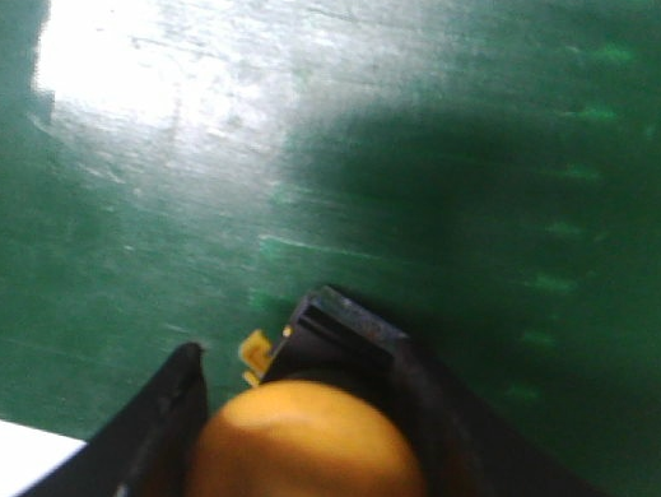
Comparing how far point x=251, y=266 and point x=349, y=495 are from the camera, the farther is point x=251, y=266.
The vector from point x=614, y=242 to point x=349, y=495 has a length of 4.1 inches.
Point x=125, y=204 has a depth from the camera of 6.5 inches.
Point x=355, y=297 has a depth from the camera of 6.5 inches.
Point x=107, y=35 is at a depth of 6.2 inches.
The camera sees point x=614, y=242 at a depth of 6.3 inches.
The segment joining point x=652, y=446 and point x=251, y=266 has a length of 4.4 inches.
